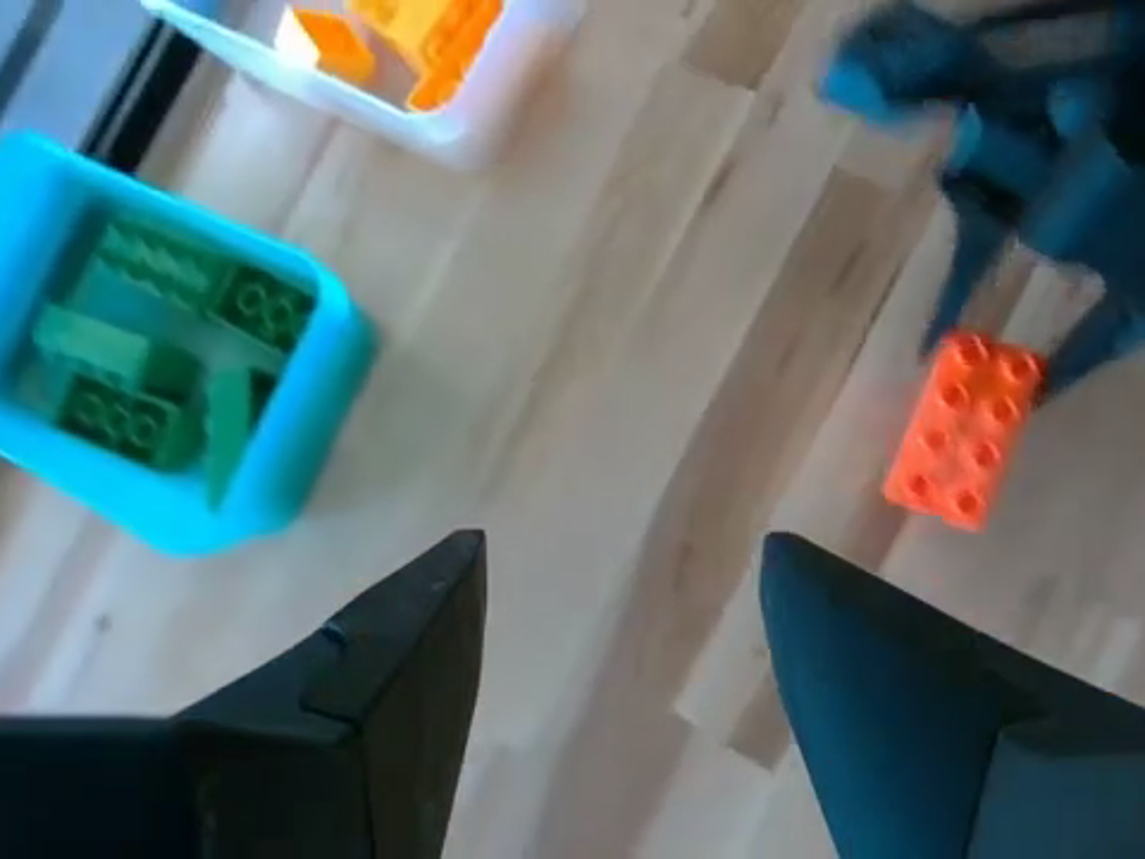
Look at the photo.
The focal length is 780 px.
[request] Figure out whether the orange-red studded block at pixel (986, 373) or the green block at pixel (134, 361) is nearer the camera.
[reply] orange-red studded block
[request] How wide must the gripper open to fit around the orange-red studded block at pixel (986, 373), in centimetres?
[reply] 3.4
[request] What's your best estimate of how long the orange-red studded block at pixel (986, 373) is, in centimetres?
[reply] 6.6
